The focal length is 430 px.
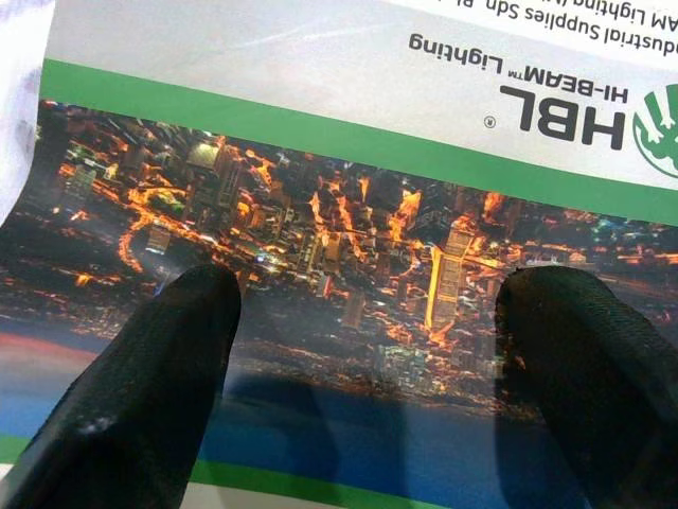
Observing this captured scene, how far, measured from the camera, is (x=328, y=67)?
0.364ft

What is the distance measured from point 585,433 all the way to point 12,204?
130 mm

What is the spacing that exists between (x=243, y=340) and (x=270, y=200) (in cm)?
3.5

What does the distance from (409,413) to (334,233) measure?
0.149ft

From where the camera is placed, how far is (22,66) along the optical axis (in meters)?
0.109

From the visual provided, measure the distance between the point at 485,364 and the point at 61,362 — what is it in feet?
0.316

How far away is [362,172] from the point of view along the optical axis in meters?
0.106

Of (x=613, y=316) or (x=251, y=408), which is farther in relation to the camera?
(x=251, y=408)

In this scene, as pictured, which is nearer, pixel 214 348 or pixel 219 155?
pixel 214 348

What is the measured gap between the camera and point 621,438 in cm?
6.2

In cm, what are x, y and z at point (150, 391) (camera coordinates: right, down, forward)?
(-2.7, 1.9, 5.9)

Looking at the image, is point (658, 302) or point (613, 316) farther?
point (658, 302)

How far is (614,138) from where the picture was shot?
0.109 m

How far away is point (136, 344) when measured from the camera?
0.214ft

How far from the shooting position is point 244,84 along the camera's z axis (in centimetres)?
11.0

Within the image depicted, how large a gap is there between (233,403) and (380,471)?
0.036 meters

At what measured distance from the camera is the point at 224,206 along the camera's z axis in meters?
0.106

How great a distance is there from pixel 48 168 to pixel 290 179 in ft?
0.199

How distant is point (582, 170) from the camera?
0.107m

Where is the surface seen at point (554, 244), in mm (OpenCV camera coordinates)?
(53, -3, 106)

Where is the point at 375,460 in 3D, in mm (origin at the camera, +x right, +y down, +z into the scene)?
(7, 45, 93)
